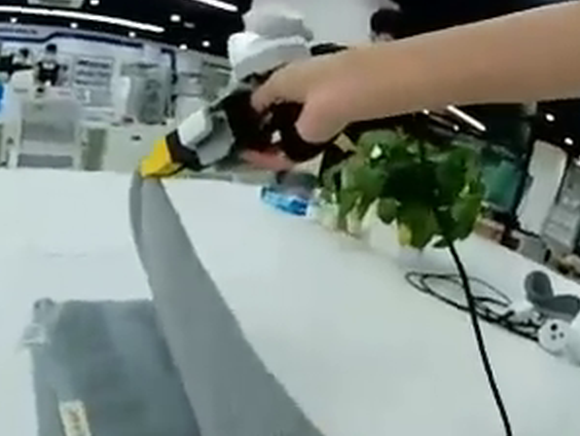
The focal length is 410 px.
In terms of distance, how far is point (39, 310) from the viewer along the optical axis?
1.183 ft

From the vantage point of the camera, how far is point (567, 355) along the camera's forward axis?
631 mm

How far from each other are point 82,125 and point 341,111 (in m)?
2.722

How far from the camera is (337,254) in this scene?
85.0 centimetres

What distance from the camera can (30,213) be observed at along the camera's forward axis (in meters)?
0.627

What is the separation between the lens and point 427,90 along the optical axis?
0.253 metres

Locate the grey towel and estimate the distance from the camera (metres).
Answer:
(117, 415), 0.259 metres

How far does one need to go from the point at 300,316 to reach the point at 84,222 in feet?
1.341

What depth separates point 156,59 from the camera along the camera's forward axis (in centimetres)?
591.3

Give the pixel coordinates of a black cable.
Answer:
(497,398)

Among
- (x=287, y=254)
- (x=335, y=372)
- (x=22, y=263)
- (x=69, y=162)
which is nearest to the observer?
(x=335, y=372)

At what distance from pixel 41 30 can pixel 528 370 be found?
684.1 cm

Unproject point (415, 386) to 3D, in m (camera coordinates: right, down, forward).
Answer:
(0.139, 0.180, 0.410)

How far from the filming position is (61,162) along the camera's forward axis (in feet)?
7.938

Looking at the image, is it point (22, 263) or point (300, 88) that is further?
point (22, 263)

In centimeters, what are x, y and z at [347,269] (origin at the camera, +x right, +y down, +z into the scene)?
(10.7, 9.5, 76.2)

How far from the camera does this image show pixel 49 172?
0.947 metres

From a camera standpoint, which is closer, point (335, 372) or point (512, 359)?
point (335, 372)

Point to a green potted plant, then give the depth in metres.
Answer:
[415,183], 0.839 metres

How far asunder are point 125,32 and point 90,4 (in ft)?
2.506
